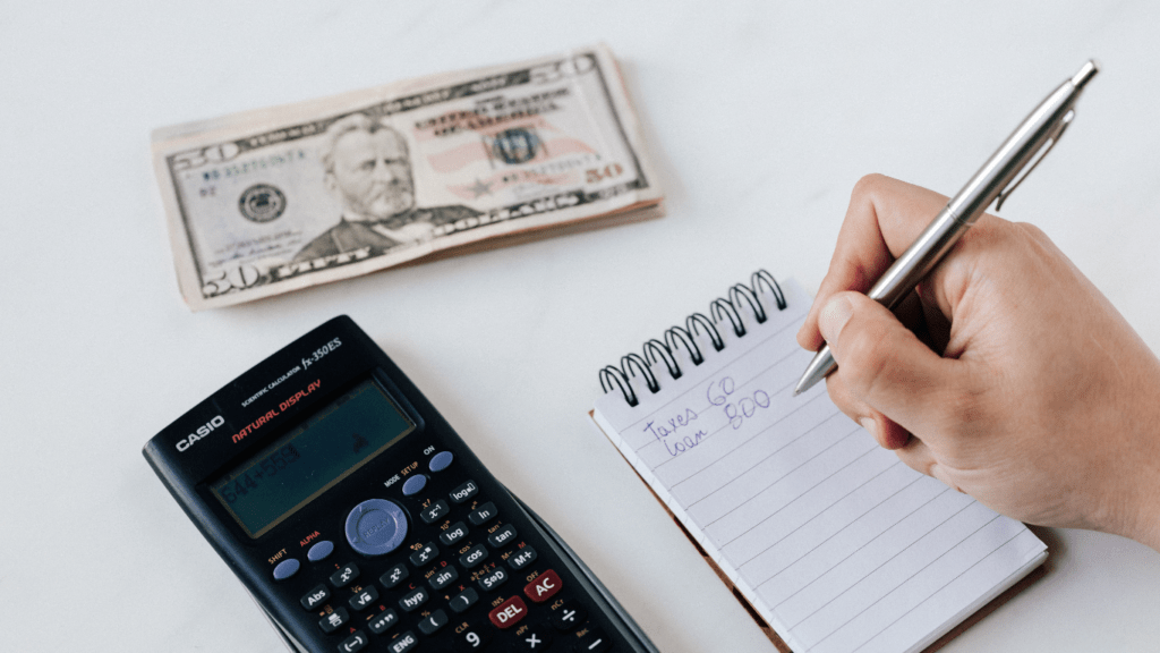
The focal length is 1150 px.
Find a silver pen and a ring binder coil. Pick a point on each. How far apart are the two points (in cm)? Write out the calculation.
Silver pen: at (970, 204), depth ≈ 30.3 cm
Ring binder coil: at (690, 337), depth ≈ 36.9 cm
Gap in the image plane ≈ 7.6 cm
Depth gap = 36.9 - 30.3 = 6.6 cm
Total distance = √(gap in the image plane² + depth gap²) = √(7.6² + 6.6²) = 10.1 cm
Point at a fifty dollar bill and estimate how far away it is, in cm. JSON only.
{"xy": [400, 176], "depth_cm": 42.3}
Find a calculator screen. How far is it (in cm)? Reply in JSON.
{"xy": [312, 457], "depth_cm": 35.2}
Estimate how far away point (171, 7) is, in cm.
47.7
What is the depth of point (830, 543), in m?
0.335
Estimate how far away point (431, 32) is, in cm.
46.4
